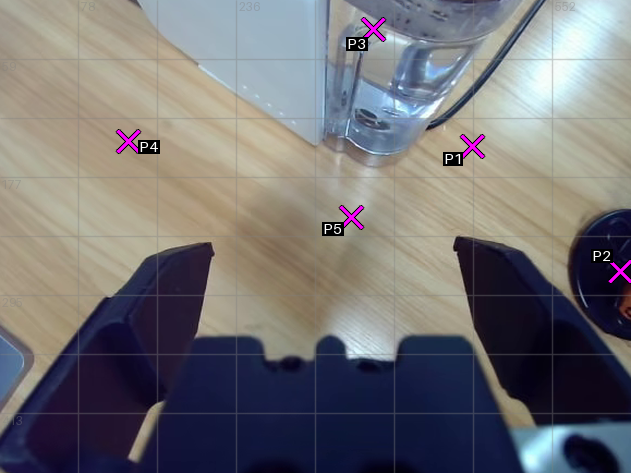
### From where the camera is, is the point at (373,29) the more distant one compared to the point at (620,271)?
No

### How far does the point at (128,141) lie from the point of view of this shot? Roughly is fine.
About 0.28m

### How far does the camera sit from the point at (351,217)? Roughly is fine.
About 0.27m

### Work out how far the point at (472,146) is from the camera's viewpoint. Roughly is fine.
About 0.28m

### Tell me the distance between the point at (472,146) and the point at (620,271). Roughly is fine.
About 0.16m

